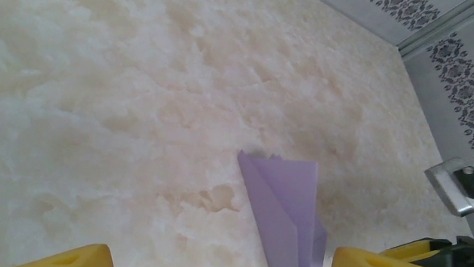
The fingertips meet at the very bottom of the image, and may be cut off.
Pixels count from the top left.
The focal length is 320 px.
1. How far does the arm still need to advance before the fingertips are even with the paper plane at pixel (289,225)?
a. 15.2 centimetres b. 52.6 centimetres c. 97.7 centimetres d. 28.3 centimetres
a
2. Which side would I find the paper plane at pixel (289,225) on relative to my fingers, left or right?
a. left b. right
b
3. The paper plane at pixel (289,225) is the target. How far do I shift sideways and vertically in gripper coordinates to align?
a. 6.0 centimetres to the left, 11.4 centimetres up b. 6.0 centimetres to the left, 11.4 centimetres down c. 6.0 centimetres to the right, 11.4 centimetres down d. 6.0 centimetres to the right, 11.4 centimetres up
c
